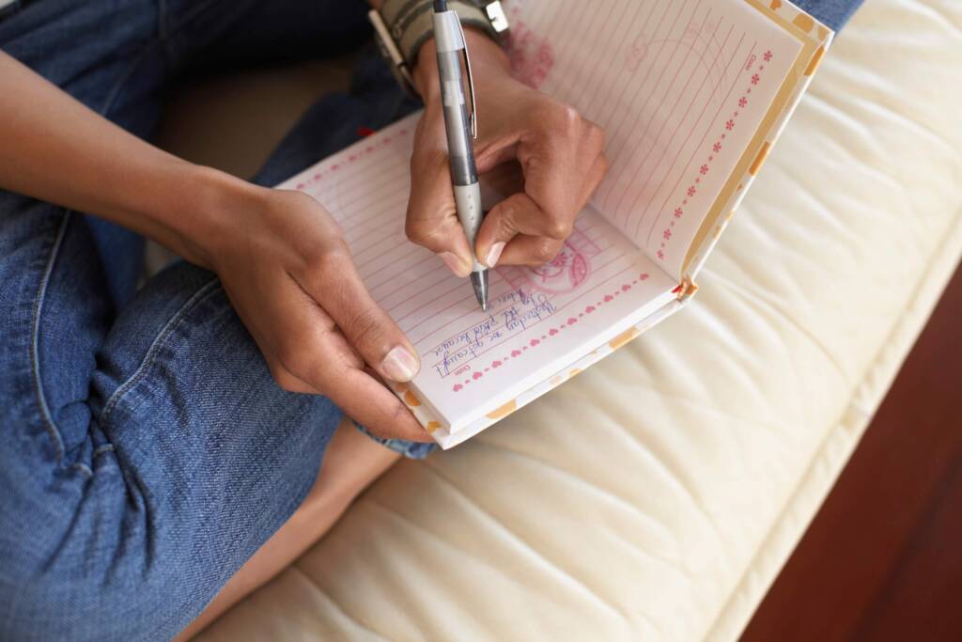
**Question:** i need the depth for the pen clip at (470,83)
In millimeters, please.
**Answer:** about 475 mm

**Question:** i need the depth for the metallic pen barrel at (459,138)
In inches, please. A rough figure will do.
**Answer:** about 19 in

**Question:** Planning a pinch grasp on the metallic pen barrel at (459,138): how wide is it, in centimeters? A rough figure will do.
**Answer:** about 1 cm

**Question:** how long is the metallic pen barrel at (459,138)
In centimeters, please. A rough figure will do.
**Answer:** about 13 cm

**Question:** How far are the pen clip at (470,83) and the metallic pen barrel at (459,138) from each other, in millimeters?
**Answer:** about 25 mm

